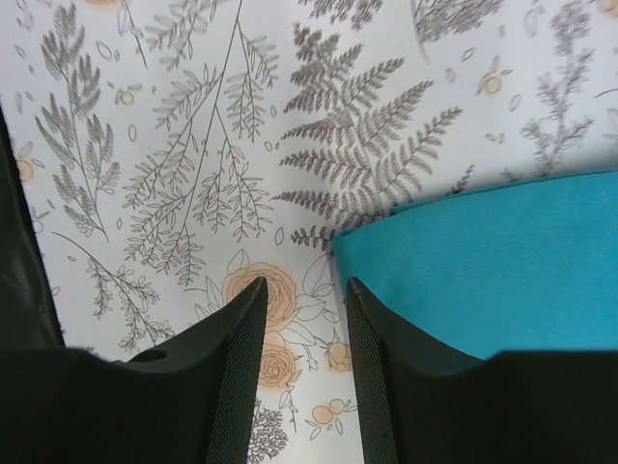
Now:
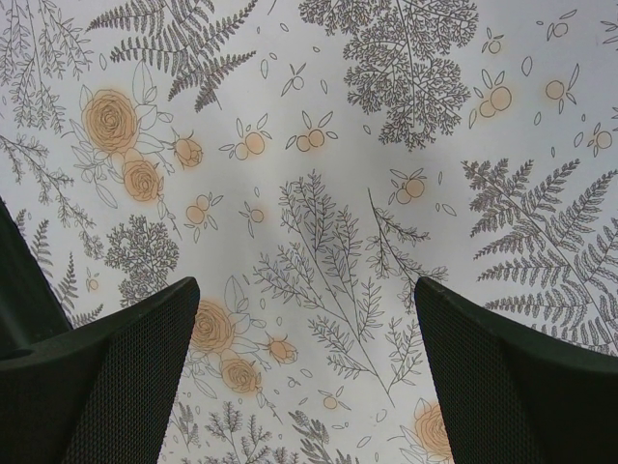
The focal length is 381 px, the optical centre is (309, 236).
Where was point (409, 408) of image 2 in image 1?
out of view
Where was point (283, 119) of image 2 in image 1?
hidden
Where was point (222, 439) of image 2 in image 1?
out of view
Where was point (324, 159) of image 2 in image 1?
hidden
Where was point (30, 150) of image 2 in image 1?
[132, 288]
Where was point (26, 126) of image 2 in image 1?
[139, 261]
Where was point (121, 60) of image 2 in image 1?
[303, 244]
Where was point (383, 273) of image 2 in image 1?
out of view
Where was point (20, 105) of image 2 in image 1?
[141, 237]
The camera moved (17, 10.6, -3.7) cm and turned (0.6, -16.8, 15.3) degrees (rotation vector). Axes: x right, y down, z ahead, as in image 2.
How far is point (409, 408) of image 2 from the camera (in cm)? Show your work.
Same point in image 1: out of view, so can't triangulate
Depth by eye ≈ 23.8 cm
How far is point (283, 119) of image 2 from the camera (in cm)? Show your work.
Same point in image 1: hidden, so can't triangulate
Depth by eye ≈ 21.5 cm
